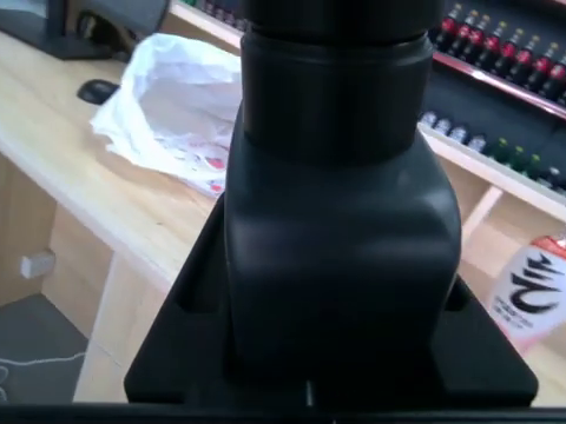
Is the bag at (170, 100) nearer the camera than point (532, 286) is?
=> nope
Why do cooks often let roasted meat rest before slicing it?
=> Resting helps the meat keep more of its juices when it is cut.
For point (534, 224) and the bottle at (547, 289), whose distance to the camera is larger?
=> point (534, 224)
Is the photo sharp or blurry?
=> The photo is somewhat blurry, with soft edges on most things.
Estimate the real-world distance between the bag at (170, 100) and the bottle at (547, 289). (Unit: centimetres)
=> 64.4 centimetres
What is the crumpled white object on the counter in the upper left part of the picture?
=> It is a plastic bag.
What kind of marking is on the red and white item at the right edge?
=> Large black brush-style writing
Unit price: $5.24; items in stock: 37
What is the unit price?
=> The unit price is $5.24.
